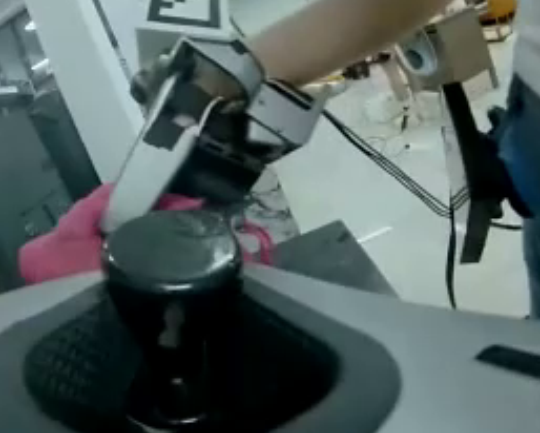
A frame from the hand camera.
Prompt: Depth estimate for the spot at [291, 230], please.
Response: ~82.5 centimeters

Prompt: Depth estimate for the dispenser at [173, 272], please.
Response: ~8.4 centimeters

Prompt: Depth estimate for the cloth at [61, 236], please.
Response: ~16.0 centimeters

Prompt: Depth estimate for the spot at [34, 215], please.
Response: ~84.0 centimeters

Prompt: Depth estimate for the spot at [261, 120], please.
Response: ~20.2 centimeters

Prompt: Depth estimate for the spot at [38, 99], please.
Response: ~109.7 centimeters

